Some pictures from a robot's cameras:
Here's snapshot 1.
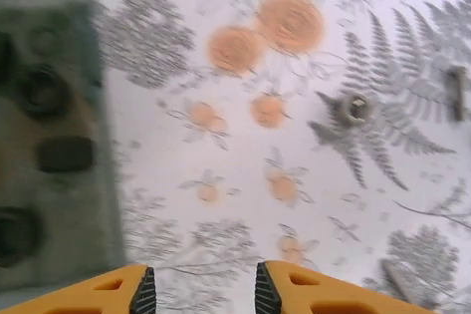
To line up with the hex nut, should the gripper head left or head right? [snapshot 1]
left
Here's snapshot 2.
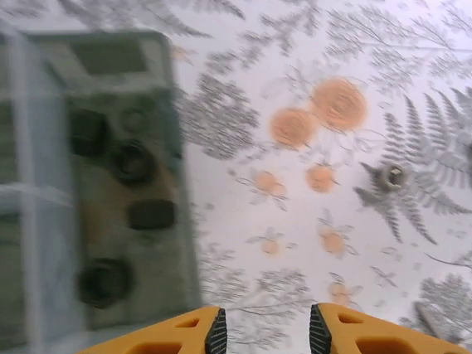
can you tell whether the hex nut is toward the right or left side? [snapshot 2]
left
